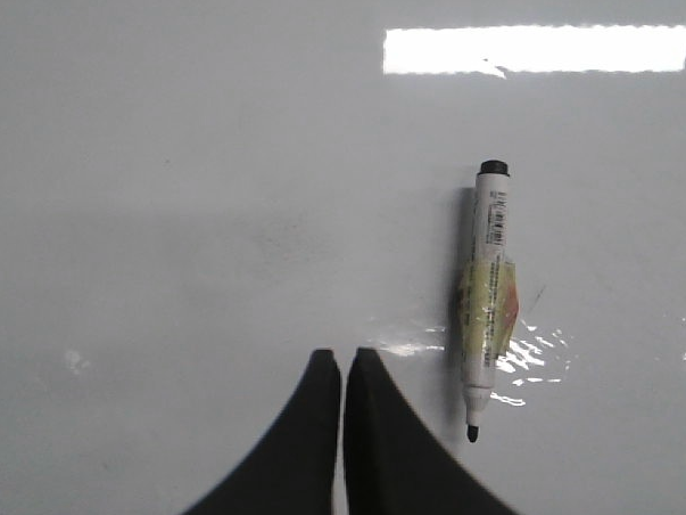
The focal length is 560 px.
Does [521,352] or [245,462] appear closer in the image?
[245,462]

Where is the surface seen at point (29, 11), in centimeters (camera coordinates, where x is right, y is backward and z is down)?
(-15.9, -28.2, -12.4)

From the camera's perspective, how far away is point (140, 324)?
0.908 feet

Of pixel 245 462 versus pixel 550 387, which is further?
pixel 550 387

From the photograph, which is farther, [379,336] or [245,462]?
[379,336]

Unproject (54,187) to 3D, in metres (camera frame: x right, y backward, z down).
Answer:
(-0.143, -0.278, -0.035)

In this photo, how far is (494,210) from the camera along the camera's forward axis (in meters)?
0.253

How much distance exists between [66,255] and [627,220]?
0.919 feet

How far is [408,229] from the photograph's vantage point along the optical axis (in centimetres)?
28.3

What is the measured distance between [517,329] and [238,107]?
0.588 feet

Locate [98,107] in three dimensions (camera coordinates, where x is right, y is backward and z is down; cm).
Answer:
(-12.3, -28.1, -7.5)

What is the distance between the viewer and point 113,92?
28.1 cm

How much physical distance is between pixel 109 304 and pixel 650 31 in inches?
12.14

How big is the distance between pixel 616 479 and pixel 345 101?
0.229 metres

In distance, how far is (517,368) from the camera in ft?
0.924

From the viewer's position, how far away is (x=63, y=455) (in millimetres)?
273

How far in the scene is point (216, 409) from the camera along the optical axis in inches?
10.88

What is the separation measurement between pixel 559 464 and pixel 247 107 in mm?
234

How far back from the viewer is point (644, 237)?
286 millimetres

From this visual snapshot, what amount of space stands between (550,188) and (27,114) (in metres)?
0.265

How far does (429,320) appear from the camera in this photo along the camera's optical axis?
11.08 inches
